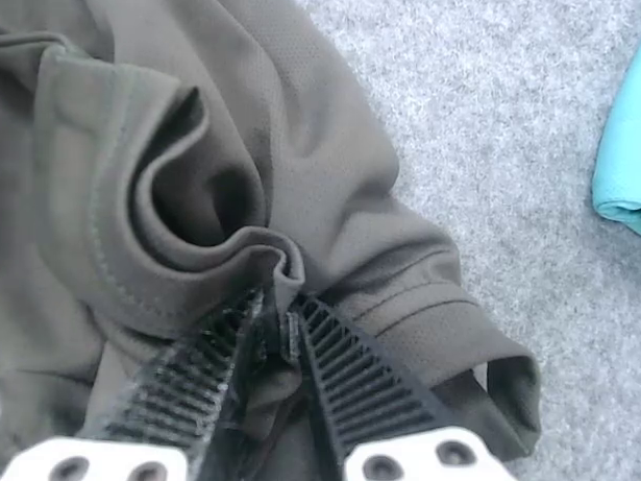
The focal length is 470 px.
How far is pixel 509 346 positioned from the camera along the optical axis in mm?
130

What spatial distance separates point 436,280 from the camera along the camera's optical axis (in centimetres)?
14.1

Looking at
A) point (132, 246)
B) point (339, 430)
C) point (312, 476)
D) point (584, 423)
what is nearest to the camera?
point (339, 430)

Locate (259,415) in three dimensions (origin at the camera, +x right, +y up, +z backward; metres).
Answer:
(-0.017, -0.049, -0.132)

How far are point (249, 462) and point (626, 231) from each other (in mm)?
157

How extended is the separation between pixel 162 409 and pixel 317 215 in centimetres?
6.6

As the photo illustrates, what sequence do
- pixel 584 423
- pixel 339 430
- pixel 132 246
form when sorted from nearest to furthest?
pixel 339 430 < pixel 132 246 < pixel 584 423

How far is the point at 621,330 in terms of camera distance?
171mm

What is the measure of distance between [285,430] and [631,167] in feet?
0.468

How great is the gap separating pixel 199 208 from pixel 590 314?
0.139 metres

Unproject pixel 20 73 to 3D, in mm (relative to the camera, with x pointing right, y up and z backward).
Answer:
(-87, 48, -136)

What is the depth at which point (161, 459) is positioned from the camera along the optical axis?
0.070 metres

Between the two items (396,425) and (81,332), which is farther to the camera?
(81,332)

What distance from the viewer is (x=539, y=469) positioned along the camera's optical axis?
0.510 ft

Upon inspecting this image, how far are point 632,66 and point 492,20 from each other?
0.061m

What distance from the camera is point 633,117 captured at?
0.175 metres

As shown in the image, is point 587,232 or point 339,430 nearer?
point 339,430

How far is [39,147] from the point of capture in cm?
12.9

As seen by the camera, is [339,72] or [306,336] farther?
[339,72]

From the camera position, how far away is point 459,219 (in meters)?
0.166

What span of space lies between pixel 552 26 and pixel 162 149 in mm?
163

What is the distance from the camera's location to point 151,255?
116 millimetres

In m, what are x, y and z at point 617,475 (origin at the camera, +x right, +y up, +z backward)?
(0.100, -0.079, -0.160)
